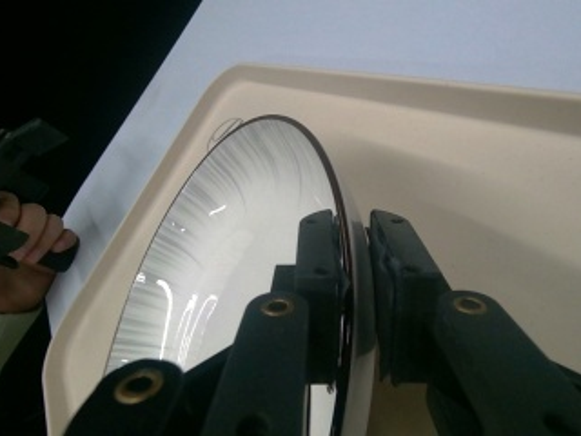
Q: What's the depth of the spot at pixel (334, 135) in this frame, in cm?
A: Roughly 20.1 cm.
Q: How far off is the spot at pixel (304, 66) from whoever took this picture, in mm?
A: Around 228 mm.
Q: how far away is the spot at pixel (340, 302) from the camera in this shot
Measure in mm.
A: About 74 mm from the camera.
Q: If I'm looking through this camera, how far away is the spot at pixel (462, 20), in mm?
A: About 176 mm.
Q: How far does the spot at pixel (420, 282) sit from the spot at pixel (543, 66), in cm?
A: They're about 11.8 cm apart.
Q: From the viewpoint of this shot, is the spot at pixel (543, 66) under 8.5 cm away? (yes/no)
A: No
